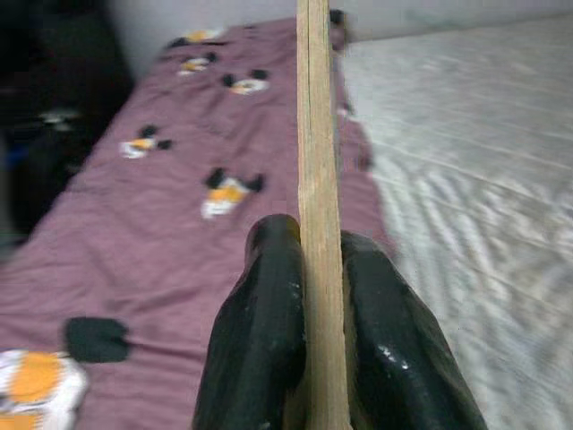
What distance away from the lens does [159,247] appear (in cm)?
55.7

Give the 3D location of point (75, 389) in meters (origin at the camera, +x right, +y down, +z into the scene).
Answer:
(-0.231, 0.189, 0.396)

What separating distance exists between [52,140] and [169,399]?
0.894 meters

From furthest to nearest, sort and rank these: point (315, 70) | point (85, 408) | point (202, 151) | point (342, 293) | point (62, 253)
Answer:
point (202, 151) > point (62, 253) > point (85, 408) > point (315, 70) > point (342, 293)

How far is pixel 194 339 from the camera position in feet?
1.388

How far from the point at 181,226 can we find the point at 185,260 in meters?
0.083

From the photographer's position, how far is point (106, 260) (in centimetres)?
55.3

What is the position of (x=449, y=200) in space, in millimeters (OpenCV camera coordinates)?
(255, -23, 574)

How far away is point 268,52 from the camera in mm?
1075

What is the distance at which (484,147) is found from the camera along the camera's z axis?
26.28 inches

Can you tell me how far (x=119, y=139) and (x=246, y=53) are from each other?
46.6 cm

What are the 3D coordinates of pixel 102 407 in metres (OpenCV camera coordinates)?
(-0.192, 0.199, 0.377)

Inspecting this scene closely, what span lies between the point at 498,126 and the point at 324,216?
2.534ft

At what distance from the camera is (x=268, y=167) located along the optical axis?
0.676 metres

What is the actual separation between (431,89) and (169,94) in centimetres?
66.6

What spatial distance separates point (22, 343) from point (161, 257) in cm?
19.3

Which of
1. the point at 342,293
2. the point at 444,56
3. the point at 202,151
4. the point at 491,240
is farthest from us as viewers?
the point at 444,56

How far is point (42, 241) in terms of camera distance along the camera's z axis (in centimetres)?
61.6

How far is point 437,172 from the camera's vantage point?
2.069ft

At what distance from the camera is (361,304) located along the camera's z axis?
6.5 centimetres

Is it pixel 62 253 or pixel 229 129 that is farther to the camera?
pixel 229 129

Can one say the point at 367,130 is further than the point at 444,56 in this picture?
No

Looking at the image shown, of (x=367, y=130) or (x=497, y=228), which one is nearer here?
(x=497, y=228)
